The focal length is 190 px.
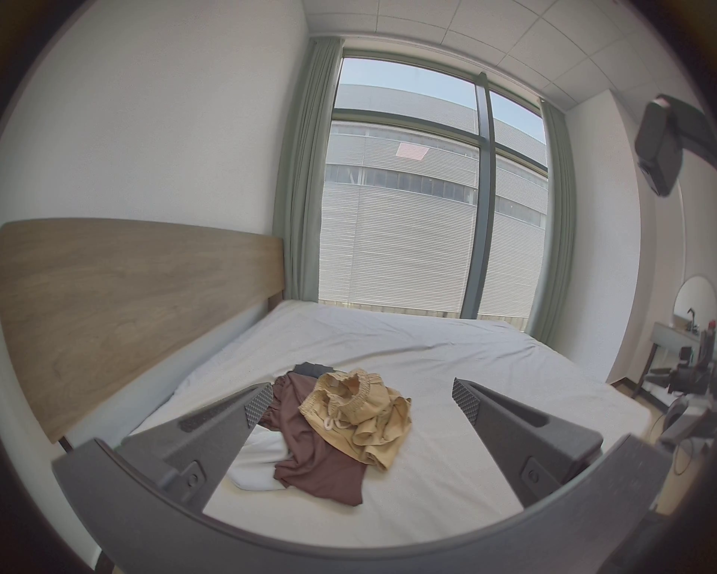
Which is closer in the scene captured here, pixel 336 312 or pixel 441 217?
pixel 336 312

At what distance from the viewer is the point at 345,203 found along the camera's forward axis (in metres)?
1.497

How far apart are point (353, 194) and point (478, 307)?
1.441 metres

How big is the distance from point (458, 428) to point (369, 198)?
156.1cm

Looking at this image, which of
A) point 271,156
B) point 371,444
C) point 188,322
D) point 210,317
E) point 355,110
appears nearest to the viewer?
point 371,444

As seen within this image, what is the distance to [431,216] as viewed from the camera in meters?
1.534

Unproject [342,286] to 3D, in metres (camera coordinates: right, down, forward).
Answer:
(-0.129, -0.003, 1.597)

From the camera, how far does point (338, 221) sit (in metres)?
1.517

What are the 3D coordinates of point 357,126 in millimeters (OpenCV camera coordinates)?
(-8, -1402, 1393)

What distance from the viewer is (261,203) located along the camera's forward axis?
1.106m

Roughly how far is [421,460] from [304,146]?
69.08 inches

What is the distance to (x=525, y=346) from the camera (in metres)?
1.015

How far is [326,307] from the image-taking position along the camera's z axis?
141.2 cm

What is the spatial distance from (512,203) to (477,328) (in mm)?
1232

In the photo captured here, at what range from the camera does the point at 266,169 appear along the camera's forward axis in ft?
3.540

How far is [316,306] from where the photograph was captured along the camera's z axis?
139.5 cm

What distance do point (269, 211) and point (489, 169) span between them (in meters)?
1.856

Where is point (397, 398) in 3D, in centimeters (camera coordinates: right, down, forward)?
(10.5, 29.4, 46.2)

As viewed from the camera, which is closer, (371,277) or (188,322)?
(188,322)

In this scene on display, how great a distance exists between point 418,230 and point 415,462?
5.056ft

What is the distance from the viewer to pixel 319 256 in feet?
4.689

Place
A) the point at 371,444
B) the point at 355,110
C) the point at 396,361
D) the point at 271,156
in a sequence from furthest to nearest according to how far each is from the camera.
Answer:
1. the point at 355,110
2. the point at 271,156
3. the point at 396,361
4. the point at 371,444
